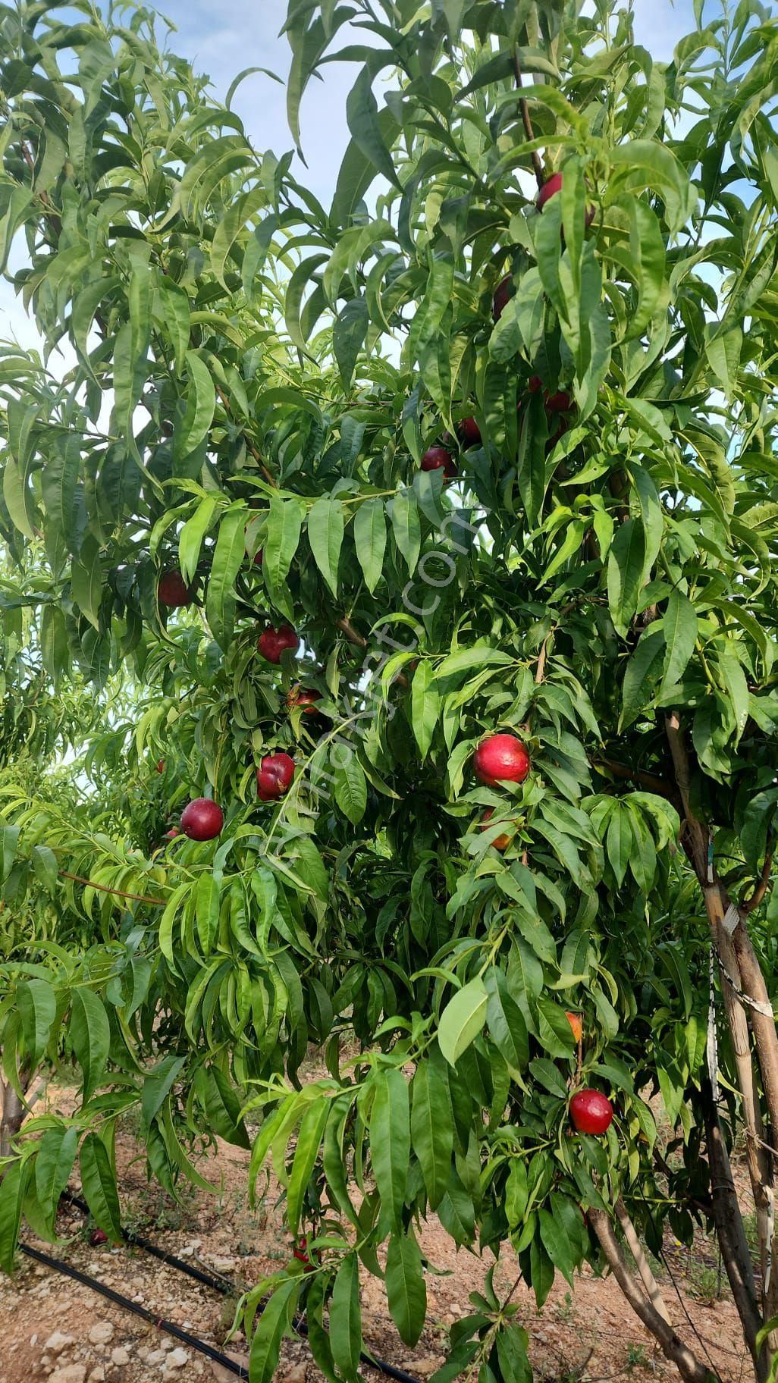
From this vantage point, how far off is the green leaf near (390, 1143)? 105.4 cm.
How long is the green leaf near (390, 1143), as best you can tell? 16.0 cm.
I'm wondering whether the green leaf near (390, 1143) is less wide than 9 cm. Yep.
